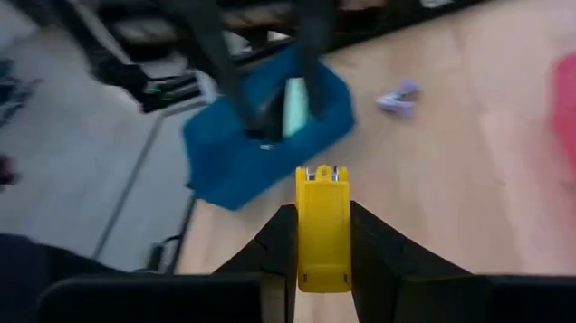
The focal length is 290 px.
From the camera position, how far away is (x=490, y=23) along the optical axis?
0.41m

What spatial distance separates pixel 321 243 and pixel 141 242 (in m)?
1.96

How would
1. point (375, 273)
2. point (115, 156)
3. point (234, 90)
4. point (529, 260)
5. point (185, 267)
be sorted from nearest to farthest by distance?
point (375, 273), point (234, 90), point (529, 260), point (185, 267), point (115, 156)

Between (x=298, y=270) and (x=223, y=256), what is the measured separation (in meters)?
0.35

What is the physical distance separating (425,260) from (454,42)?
45.7cm

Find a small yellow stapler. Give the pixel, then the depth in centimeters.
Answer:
(322, 224), 8.9 centimeters

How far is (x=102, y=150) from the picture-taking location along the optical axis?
265.5 cm

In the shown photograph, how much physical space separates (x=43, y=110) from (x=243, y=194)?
481.9 centimetres

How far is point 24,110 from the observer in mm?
4242

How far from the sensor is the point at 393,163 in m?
0.36

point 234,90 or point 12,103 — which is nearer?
point 234,90

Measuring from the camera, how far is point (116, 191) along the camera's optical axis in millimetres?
2198

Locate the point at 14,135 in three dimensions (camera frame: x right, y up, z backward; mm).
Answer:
(-3659, 351, -3899)

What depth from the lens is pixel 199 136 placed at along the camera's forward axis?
525 mm

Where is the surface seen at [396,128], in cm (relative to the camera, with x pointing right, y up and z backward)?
(14.4, 4.3, -38.9)

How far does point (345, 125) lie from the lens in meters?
0.41

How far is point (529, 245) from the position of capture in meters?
0.26

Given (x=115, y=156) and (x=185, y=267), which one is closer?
(x=185, y=267)
